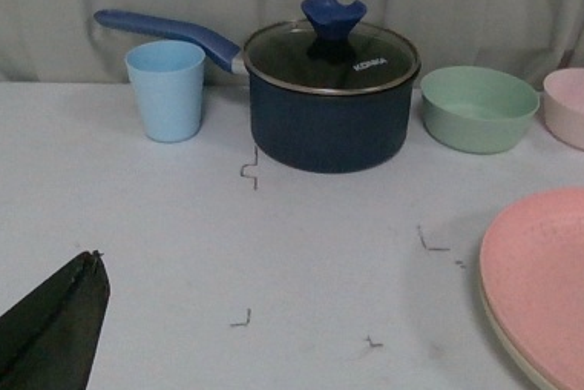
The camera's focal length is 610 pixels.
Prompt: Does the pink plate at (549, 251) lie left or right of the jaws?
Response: Right.

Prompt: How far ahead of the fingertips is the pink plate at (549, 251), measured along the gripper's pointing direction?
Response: ~28.3cm.

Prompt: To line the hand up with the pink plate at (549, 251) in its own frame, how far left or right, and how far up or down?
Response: 19.4cm to the right, then 24.8cm down.

